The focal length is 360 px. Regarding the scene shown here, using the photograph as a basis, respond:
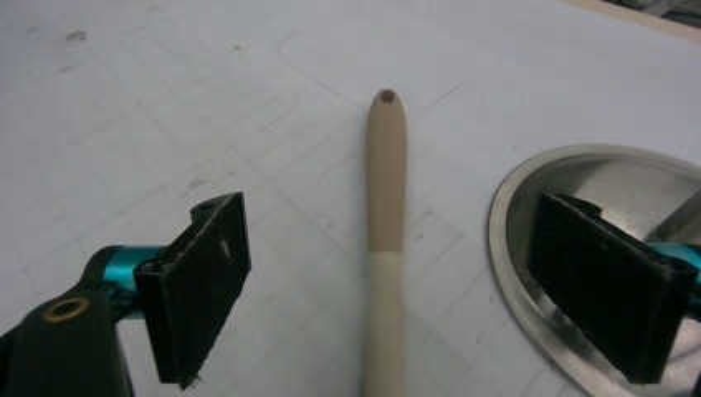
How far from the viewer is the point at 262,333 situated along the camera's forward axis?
15.1cm

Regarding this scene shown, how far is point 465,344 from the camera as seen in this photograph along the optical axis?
0.15 metres

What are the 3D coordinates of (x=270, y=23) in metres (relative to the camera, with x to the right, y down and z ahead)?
(-0.071, -0.154, 0.317)

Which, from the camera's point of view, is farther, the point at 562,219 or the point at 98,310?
the point at 562,219

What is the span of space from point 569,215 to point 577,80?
0.22 m

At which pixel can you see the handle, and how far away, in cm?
[386, 191], 17.7 cm

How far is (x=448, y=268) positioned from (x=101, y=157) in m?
0.21

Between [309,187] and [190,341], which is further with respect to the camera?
[309,187]

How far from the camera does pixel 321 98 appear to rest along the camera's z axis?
248 millimetres

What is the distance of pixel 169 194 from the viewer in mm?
200

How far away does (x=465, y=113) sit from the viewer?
233 millimetres

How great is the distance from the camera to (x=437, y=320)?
15.2cm

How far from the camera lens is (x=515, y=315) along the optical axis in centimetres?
15.2

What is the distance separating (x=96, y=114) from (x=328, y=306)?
21.7 centimetres

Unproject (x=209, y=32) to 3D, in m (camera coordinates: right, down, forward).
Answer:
(-0.124, -0.145, 0.314)

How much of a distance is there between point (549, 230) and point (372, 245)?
0.09m

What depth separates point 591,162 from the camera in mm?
198

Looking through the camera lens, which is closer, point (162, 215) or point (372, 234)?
point (372, 234)
